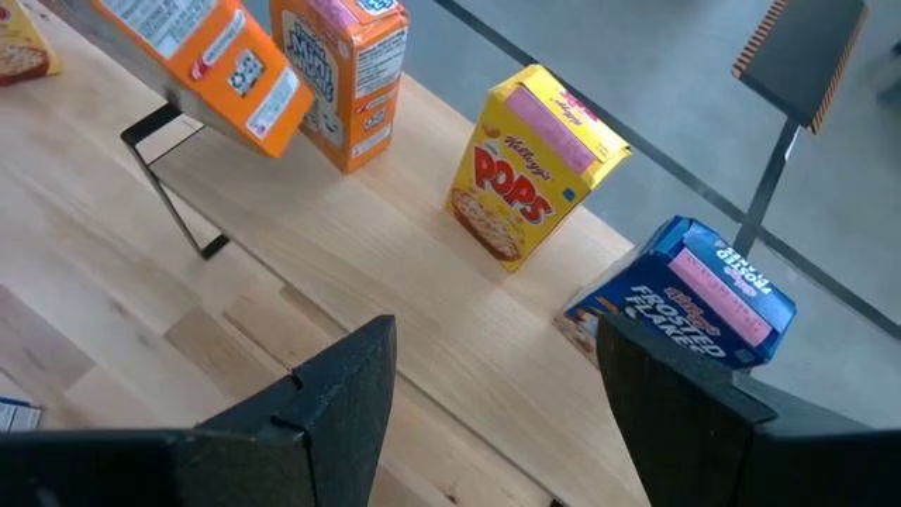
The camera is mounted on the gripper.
In the gripper's forward direction, the gap from the tips to the yellow cereal box near (542,149) measures 14.5 cm.
The lateral offset of the yellow cereal box near (542,149) from the gripper fingertips is 3.2 cm to the right.
Centering the tool tip on the orange box near (192,44) calls for a sideways translation of 11.0 cm to the left.
Seen from the wrist camera, the yellow cereal box near (542,149) sits off the gripper axis vertically, at 2.3 cm up.
To be level with the orange box near (192,44), the gripper must still advance 8.9 cm.
